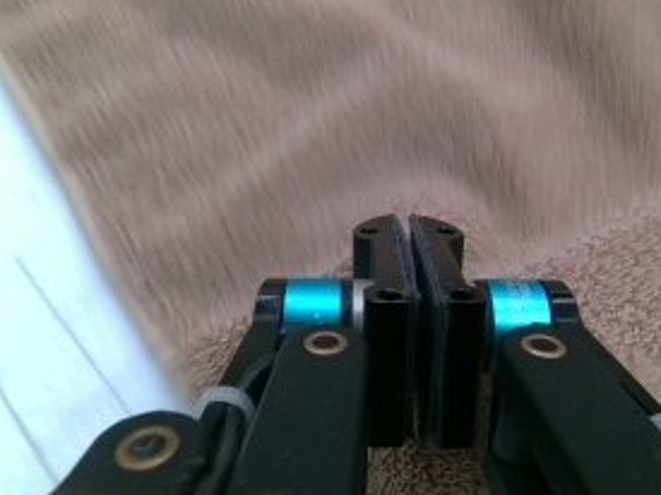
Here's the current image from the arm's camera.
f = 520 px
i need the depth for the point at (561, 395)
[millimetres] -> 62
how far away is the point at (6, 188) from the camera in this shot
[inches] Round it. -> 6
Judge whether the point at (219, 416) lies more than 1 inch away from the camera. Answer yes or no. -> yes
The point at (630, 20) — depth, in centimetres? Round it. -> 17
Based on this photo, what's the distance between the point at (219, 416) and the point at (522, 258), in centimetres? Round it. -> 9
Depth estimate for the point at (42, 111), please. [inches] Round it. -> 7
